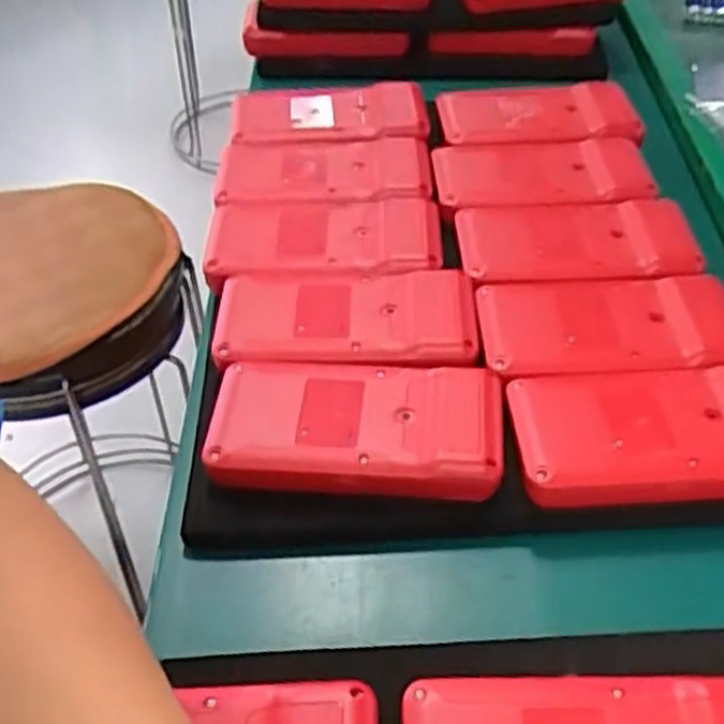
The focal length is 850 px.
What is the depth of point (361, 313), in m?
0.39
